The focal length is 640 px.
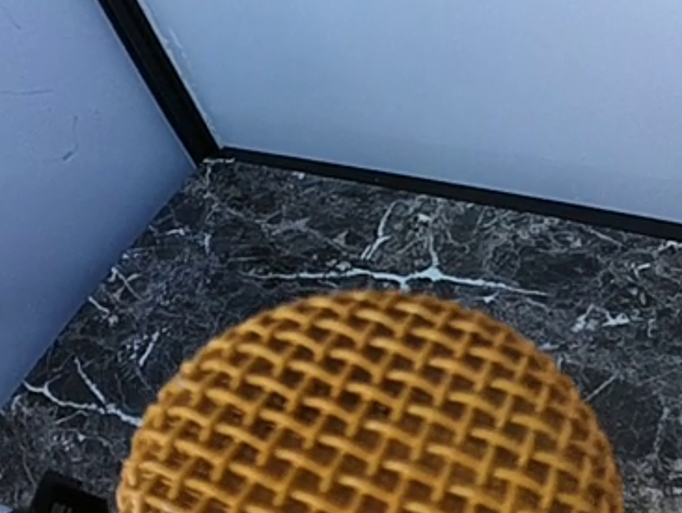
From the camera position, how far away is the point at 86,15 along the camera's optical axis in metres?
0.64

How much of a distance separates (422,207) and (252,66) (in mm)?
235

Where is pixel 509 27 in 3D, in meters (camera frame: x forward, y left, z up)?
(0.445, -0.126, 0.171)

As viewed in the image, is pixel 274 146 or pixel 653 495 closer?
pixel 653 495

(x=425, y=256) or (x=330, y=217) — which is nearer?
(x=425, y=256)

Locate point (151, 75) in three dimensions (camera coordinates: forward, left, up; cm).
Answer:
(71.7, 22.7, 21.2)

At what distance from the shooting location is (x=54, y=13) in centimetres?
61.0

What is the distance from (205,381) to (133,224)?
2.401 feet

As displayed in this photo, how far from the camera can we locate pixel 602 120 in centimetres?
46.5

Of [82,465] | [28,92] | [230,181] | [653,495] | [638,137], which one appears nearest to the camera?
[653,495]

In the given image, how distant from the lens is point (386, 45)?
1.733 feet

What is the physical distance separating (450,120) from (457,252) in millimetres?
119

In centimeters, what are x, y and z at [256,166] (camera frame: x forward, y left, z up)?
(72.0, 9.7, 10.1)

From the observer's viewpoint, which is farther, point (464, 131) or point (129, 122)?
point (129, 122)

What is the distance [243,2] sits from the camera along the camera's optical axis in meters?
0.58

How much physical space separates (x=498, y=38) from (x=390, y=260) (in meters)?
0.21

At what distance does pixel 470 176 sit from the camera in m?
0.60

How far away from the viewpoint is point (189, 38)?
666 mm

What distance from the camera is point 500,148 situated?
1.807 feet

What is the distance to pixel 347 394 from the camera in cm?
7.1

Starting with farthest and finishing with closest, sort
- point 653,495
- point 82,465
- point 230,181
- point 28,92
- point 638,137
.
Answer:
point 230,181 → point 28,92 → point 82,465 → point 638,137 → point 653,495

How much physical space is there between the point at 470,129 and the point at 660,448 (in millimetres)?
315

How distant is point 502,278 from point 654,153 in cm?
16.0
